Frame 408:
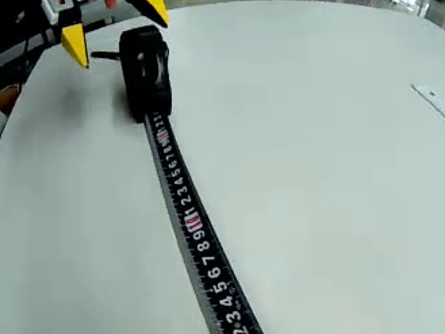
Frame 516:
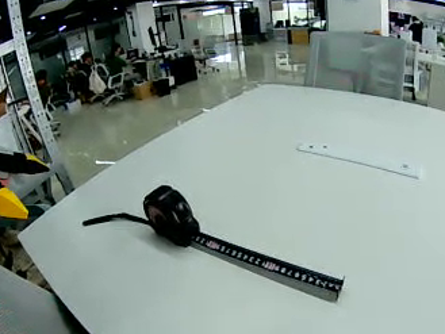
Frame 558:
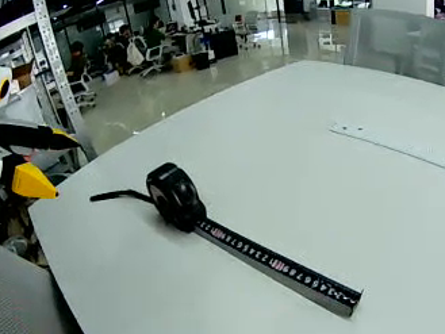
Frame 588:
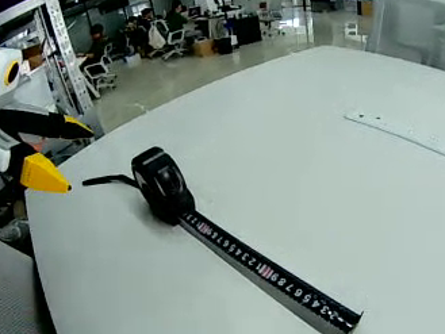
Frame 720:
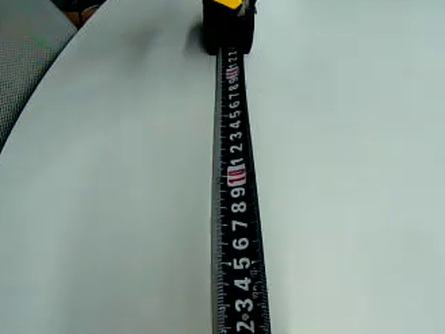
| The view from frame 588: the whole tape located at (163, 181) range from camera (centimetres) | 33.4 |
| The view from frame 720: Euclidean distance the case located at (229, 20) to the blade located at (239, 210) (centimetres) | 16.5 |
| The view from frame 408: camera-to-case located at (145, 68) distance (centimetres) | 25.4 |
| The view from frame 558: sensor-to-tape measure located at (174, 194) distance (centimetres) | 37.6 |
